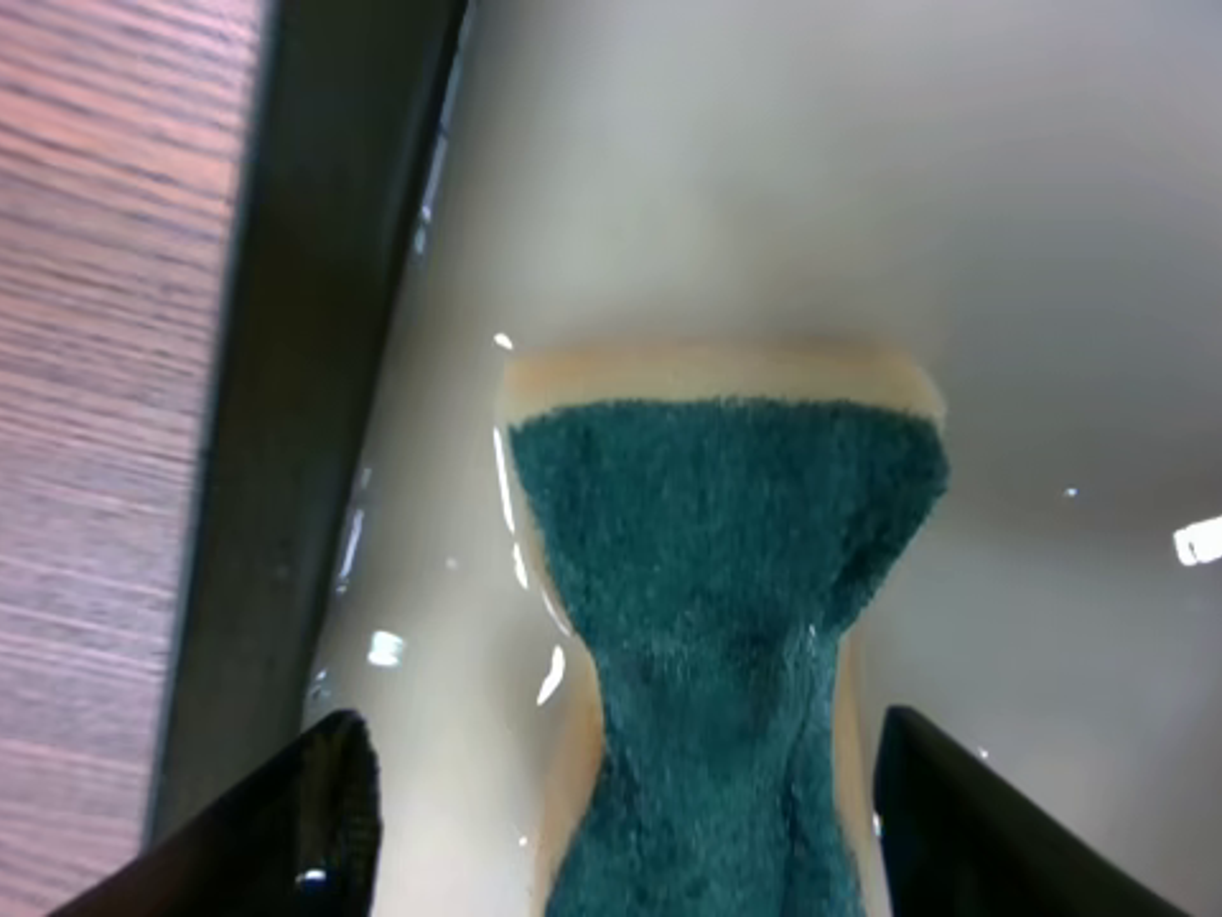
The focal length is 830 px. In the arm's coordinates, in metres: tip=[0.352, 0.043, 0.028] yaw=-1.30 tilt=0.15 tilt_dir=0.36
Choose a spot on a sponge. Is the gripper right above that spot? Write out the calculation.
Sponge: at (731, 469)
Spot straight below the gripper: (620, 705)
Gap right in the image: about 0.012 m
Gap up in the image: about 0.032 m
Image right, in the arm's axes = (cos(yaw), sin(yaw)) = (cos(-1.30), sin(-1.30)) = (0.267, -0.964)
Image up, in the arm's axes = (-sin(yaw), cos(yaw)) = (0.964, 0.267)
Move = gap right * image right + gap up * image up = 0.012 * (0.267, -0.964) + 0.032 * (0.964, 0.267) = (0.034, -0.003) m
Goal = tip + move = (0.352, 0.043) + (0.034, -0.003) = (0.386, 0.040) m
Length of the move = sqrt(0.034^2 + (-0.003)^2) = 0.034 m
Lined up (within 0.02 m)? 0.034 >= 0.02, so no
